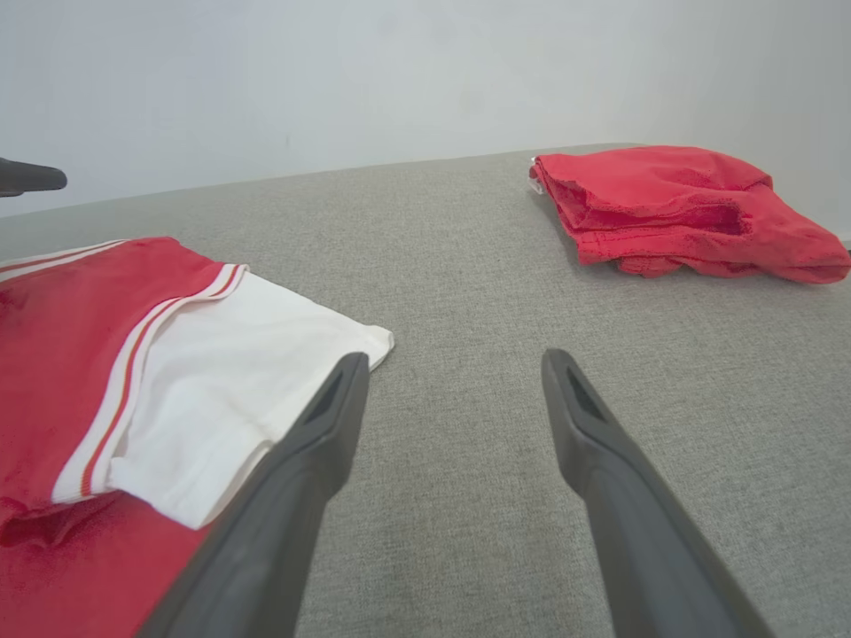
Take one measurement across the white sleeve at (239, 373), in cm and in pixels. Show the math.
Actual size ≈ 12.2 cm
Opposite edges: (117, 488), (315, 303)
Size in pixels = √((315 - 117)² + (488 - 303)²) = 271 px
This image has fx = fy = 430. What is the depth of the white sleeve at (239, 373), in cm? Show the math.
Depth = focal length × actual size / size in pixels = 430 × 12.2 / 271 = 19.4 cm
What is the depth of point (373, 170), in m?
0.435
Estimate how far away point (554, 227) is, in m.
0.311
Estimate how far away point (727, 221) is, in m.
0.243
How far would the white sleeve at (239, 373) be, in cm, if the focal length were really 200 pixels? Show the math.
Depth = focal length × actual size / size in pixels = 200 × 12.2 / 271 = 9.0 cm
